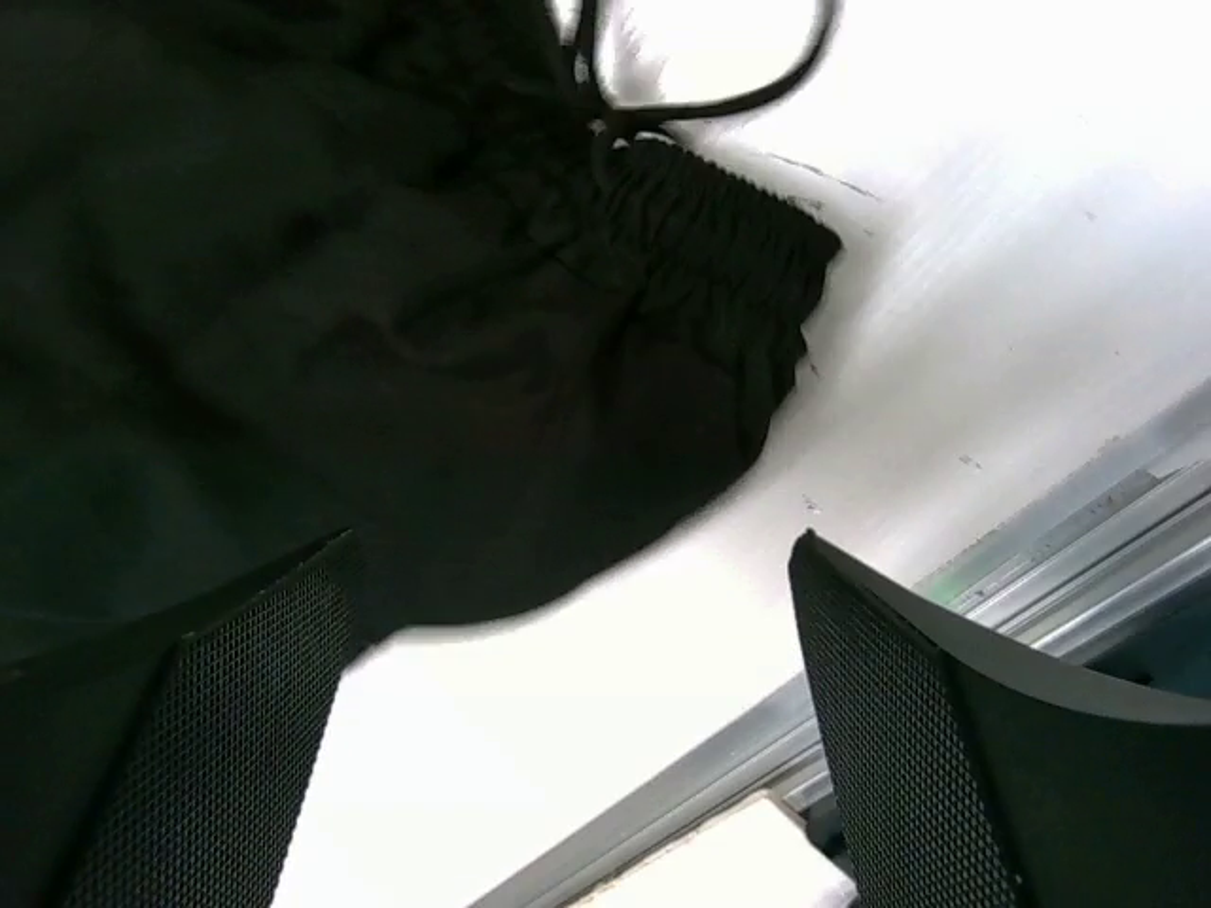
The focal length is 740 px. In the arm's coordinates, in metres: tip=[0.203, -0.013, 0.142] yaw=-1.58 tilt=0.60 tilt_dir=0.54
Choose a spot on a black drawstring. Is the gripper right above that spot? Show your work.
Black drawstring: pixel (574, 61)
Spot straight below the gripper: (696, 402)
Error right in the picture: about -0.050 m
Error up in the picture: about 0.103 m
Picture right, in the arm's axes = (cos(yaw), sin(yaw)) = (cos(-1.58), sin(-1.58)) = (-0.009, -1.000)
Picture up, in the arm's axes = (-sin(yaw), cos(yaw)) = (1.000, -0.009)
Move = error right * picture right + error up * picture up = -0.050 * (-0.009, -1.000) + 0.103 * (1.000, -0.009) = (0.103, 0.049) m
Goal = tip + move = (0.203, -0.013) + (0.103, 0.049) = (0.306, 0.036) m
Length of the move = sqrt(0.103^2 + 0.049^2) = 0.114 m
Lined up (within 0.02 m)? 0.114 >= 0.02, so no
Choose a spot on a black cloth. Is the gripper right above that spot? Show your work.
Black cloth: pixel (337, 273)
Spot straight below the gripper: (696, 402)
Error right in the picture: about -0.118 m
Error up in the picture: about 0.038 m
Picture right, in the arm's axes = (cos(yaw), sin(yaw)) = (cos(-1.58), sin(-1.58)) = (-0.009, -1.000)
Picture up, in the arm's axes = (-sin(yaw), cos(yaw)) = (1.000, -0.009)
Move = error right * picture right + error up * picture up = -0.118 * (-0.009, -1.000) + 0.038 * (1.000, -0.009) = (0.039, 0.118) m
Goal = tip + move = (0.203, -0.013) + (0.039, 0.118) = (0.242, 0.105) m
Length of the move = sqrt(0.039^2 + 0.118^2) = 0.124 m
Lined up (within 0.02 m)? 0.124 >= 0.02, so no
